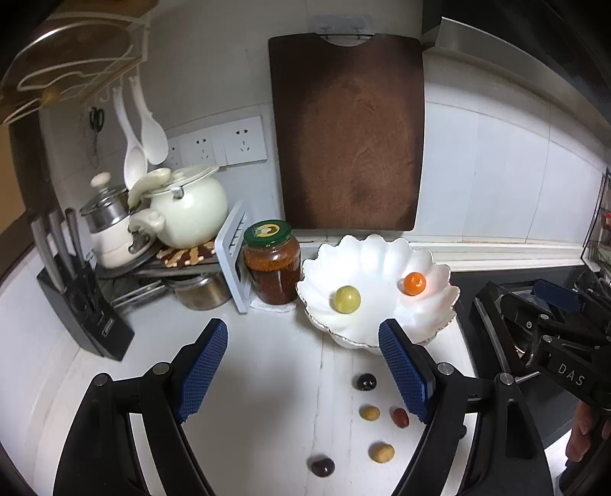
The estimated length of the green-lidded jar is 15.6 cm.
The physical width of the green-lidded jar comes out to 9.4 cm.
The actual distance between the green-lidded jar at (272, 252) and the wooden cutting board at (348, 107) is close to 27.7 cm.
